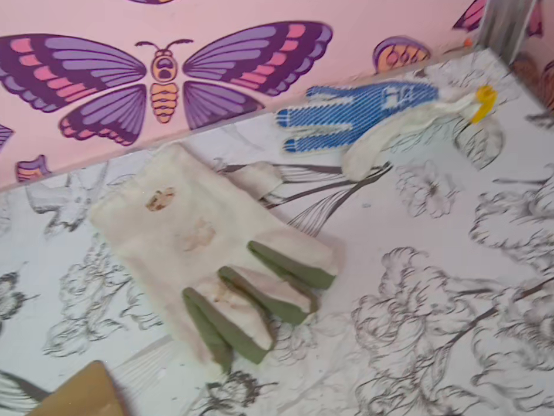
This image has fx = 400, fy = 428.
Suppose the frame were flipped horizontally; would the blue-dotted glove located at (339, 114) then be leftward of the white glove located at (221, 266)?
yes

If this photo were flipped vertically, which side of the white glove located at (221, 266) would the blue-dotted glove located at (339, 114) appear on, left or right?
right

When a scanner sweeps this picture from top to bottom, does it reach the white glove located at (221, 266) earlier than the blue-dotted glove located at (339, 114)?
no

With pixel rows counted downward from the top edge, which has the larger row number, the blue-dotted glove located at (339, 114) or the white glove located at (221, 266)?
the white glove

